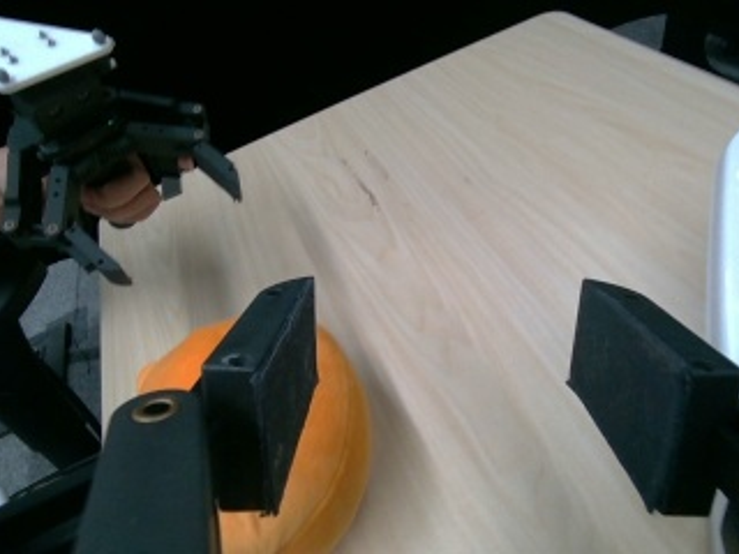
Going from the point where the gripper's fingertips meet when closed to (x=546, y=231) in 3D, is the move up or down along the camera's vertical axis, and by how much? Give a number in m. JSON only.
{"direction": "up", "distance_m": 0.042}

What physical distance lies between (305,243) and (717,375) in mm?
398

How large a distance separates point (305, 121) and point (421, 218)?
24.0 centimetres

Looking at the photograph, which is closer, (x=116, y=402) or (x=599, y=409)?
(x=599, y=409)

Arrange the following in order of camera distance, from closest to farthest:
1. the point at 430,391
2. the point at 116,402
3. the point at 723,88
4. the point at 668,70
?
1. the point at 430,391
2. the point at 116,402
3. the point at 723,88
4. the point at 668,70

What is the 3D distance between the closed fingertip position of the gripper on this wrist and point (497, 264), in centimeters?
27.6

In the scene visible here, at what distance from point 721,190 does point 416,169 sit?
306 millimetres

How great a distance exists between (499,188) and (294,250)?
0.614 ft

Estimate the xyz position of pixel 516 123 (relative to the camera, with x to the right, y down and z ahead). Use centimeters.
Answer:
(14.4, -15.1, 48.6)

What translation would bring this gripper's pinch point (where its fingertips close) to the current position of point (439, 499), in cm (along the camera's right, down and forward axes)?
(2.4, 11.7, 16.3)

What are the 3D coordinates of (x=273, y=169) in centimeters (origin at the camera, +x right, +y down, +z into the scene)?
(-10.2, -11.5, 54.3)

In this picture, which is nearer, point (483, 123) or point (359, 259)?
point (359, 259)

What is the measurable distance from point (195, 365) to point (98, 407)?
125.6 centimetres

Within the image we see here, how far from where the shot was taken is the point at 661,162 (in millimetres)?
399

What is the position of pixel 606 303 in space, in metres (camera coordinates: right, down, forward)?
(0.043, 0.005, 0.089)

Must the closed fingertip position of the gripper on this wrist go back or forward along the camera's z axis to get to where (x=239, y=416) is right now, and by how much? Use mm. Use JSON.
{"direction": "back", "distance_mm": 40}

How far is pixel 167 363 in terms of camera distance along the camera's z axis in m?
0.268

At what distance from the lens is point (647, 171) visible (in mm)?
395

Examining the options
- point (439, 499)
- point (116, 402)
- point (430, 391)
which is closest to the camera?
point (439, 499)

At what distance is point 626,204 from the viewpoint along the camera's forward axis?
1.244 feet

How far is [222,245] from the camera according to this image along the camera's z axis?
18.82 inches

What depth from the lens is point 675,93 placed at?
0.454 metres

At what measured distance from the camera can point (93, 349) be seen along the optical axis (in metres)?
1.455

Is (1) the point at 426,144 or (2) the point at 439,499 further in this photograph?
(1) the point at 426,144

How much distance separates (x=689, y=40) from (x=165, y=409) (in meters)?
1.821

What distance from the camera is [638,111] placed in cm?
44.9

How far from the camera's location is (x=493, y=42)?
0.606 meters
